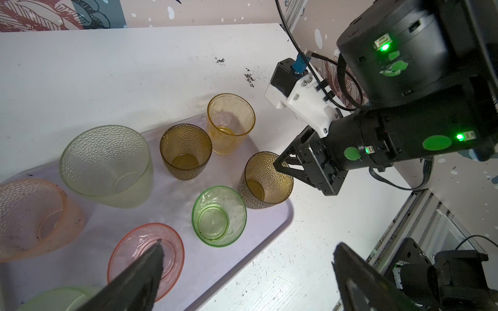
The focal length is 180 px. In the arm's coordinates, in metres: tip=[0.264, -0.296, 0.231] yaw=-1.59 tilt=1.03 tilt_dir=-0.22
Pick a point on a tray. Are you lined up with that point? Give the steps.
Tray: at (73, 266)
Spot straight below the gripper: (201, 258)
Error right in the picture ≈ -0.161 m
Error up in the picture ≈ -0.008 m
Picture right, in the arm's axes = (cos(yaw), sin(yaw)) = (cos(-1.59), sin(-1.59)) = (-0.019, -1.000)
Picture up, in the arm's axes = (-sin(yaw), cos(yaw)) = (1.000, -0.019)
Move = error right × picture right + error up × picture up = -0.161 × (-0.019, -1.000) + (-0.008) × (1.000, -0.019) = (-0.005, 0.161) m
New position = tip + move = (0.264, -0.296) + (-0.005, 0.161) = (0.259, -0.135) m
Distance to move = √((-0.005)² + 0.161²) = 0.161 m
Lined up (within 0.02 m)? 0.161 ≥ 0.02, so no
